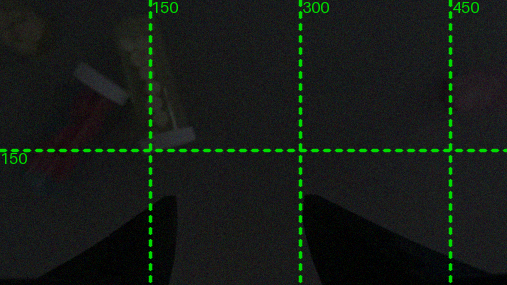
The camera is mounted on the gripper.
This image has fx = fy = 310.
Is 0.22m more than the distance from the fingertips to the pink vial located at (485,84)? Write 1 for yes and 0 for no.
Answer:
1
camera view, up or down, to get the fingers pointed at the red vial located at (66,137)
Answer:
up
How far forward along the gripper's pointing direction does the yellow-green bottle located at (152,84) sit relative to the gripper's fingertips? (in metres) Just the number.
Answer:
0.06
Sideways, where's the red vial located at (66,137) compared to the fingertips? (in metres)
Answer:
left by 0.08
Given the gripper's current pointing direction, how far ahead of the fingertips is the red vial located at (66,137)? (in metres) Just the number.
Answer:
0.05
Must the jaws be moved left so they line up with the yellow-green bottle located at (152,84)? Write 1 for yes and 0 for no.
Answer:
1
